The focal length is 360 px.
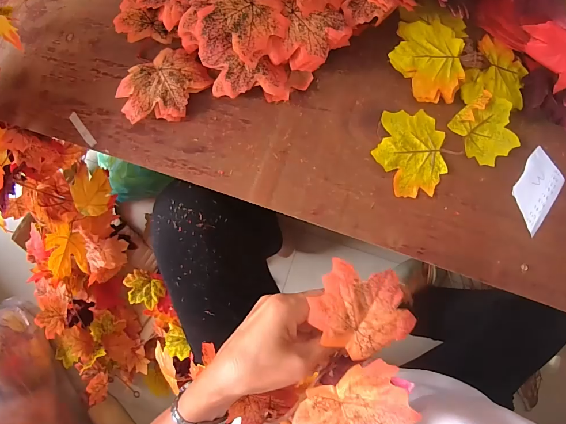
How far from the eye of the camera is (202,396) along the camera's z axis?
0.24 meters

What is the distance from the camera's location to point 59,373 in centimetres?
77.4

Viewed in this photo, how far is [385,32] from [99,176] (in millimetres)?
459

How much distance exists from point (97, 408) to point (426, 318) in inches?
34.76

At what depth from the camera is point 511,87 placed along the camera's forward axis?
1.128 feet

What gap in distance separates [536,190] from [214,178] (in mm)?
383

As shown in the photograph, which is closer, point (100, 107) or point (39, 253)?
point (100, 107)

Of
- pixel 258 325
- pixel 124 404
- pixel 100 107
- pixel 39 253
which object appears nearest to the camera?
pixel 258 325

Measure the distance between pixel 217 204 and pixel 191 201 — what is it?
0.03 metres

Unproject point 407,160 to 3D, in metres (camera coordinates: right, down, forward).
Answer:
(0.130, -0.055, 0.355)

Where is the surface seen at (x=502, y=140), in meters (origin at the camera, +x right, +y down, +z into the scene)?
(0.252, -0.089, 0.352)

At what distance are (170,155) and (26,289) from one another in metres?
0.82

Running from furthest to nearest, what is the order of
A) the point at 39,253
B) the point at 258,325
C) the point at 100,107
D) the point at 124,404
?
the point at 124,404, the point at 39,253, the point at 100,107, the point at 258,325

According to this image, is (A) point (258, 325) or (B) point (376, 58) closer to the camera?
(A) point (258, 325)

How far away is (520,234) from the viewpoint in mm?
361

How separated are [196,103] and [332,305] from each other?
9.65 inches

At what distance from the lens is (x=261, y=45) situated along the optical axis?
300 mm

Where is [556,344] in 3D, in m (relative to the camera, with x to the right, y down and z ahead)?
(0.430, 0.207, 0.409)

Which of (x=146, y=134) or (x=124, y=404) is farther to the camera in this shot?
(x=124, y=404)

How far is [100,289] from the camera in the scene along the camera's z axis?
0.80 metres

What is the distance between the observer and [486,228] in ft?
1.18

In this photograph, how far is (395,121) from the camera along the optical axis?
357mm

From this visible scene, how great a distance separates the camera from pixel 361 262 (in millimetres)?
814
